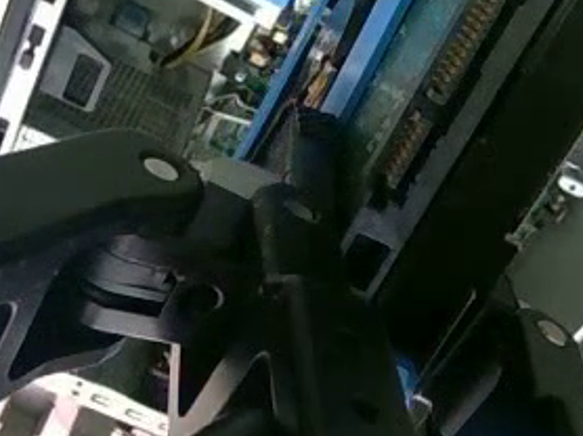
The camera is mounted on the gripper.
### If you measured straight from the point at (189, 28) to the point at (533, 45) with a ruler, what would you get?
45.1 cm

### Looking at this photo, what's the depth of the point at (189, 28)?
54.0 cm

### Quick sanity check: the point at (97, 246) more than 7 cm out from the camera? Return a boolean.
true

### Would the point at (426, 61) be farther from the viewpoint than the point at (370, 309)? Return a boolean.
true

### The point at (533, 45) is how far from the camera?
11.0 cm

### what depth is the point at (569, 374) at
11.2 cm

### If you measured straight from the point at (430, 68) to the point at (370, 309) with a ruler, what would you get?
4.2 cm

